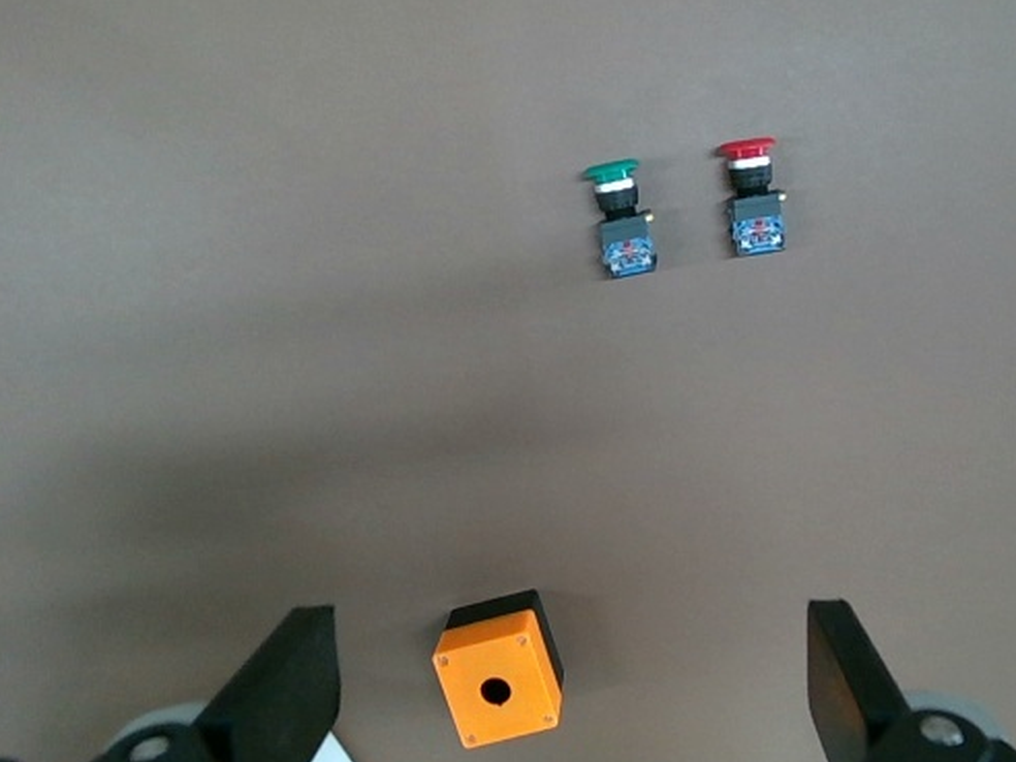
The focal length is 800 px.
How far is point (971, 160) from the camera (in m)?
0.56
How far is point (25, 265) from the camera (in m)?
0.58
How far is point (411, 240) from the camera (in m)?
0.58
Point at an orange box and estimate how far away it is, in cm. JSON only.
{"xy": [500, 665], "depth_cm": 57.5}
